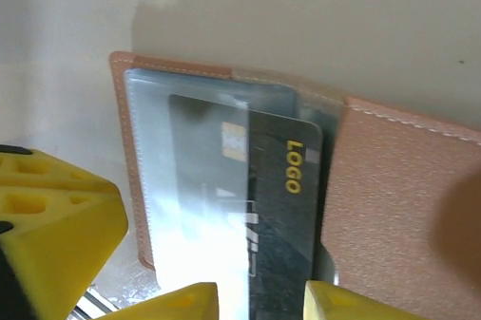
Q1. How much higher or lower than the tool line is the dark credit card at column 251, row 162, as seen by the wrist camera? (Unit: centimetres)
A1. Go 2.5 centimetres up.

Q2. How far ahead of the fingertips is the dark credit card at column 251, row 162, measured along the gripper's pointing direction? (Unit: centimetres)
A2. Roughly 2.8 centimetres ahead of the tips.

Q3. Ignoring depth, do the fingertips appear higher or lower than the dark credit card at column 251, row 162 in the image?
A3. The fingertips are lower in the image.

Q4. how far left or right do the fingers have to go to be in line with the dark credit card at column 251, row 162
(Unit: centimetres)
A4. 0.3 centimetres left or so.

